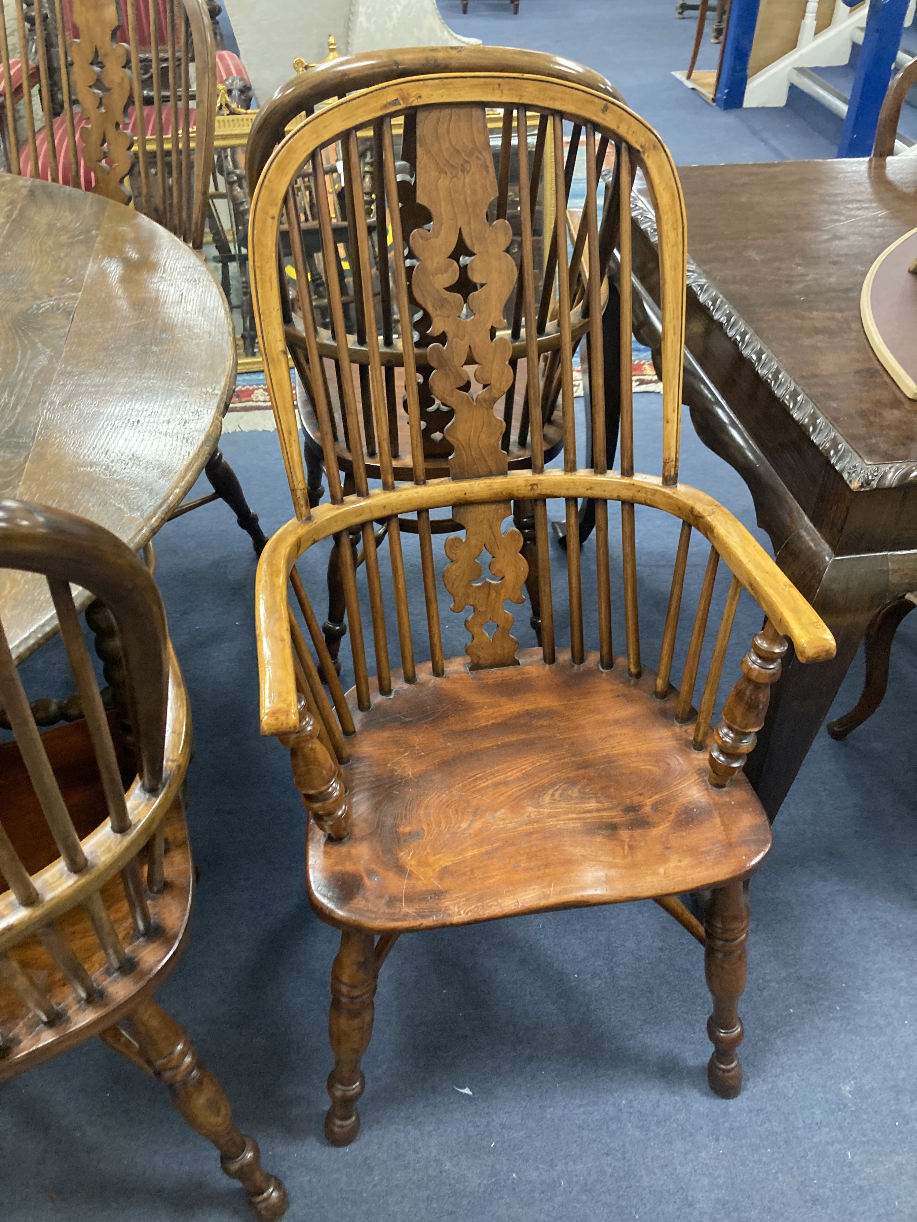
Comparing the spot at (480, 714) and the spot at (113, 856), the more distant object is the spot at (480, 714).
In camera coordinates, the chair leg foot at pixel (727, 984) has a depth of 1.40 m.
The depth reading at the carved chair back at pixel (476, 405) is 1.38 m.
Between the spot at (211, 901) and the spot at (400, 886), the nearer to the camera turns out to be the spot at (400, 886).
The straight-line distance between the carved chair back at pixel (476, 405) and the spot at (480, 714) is 0.37 m.
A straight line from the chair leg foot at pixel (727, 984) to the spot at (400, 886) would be 0.43 m long.
